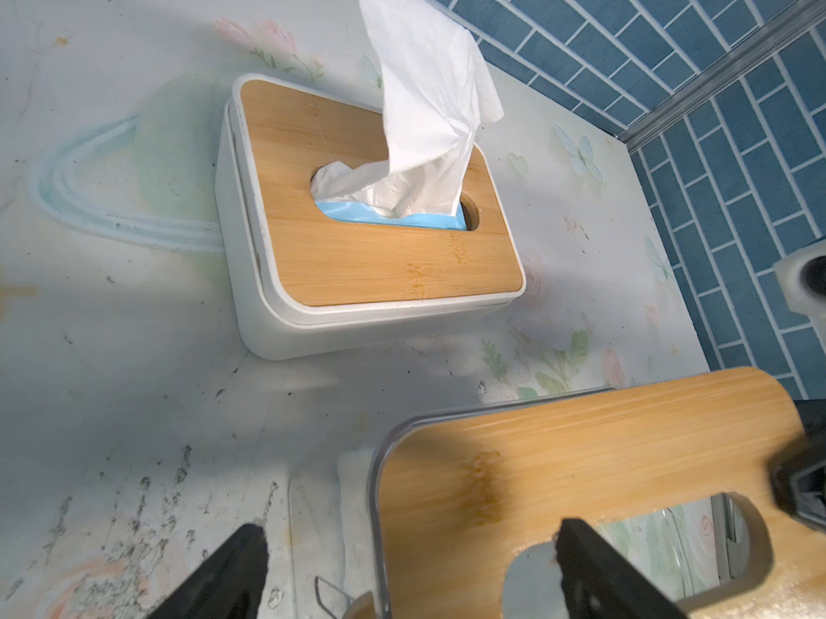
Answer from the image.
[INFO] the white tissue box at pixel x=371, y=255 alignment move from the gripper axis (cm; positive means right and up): (-2, 4)
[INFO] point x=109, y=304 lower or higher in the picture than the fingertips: higher
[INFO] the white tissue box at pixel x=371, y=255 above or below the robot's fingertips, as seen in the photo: above
